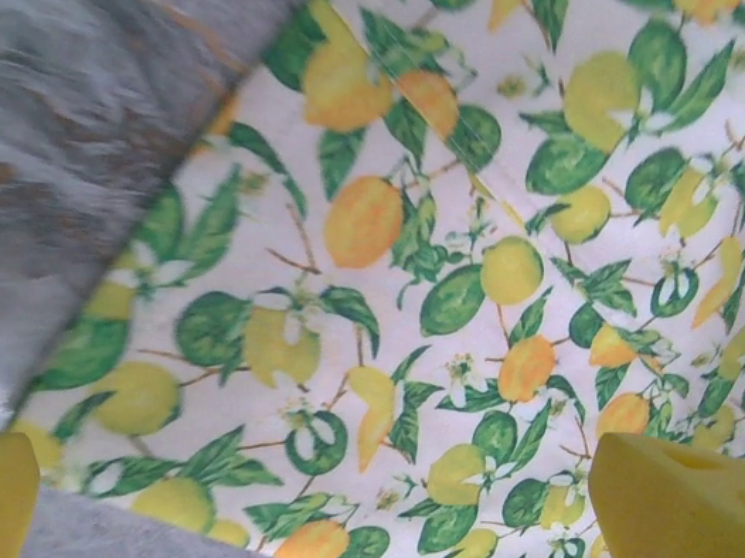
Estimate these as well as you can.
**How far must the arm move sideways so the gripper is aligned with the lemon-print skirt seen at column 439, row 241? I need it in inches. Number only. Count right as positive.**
+1.4

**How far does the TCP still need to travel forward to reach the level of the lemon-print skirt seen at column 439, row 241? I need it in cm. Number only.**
7.3

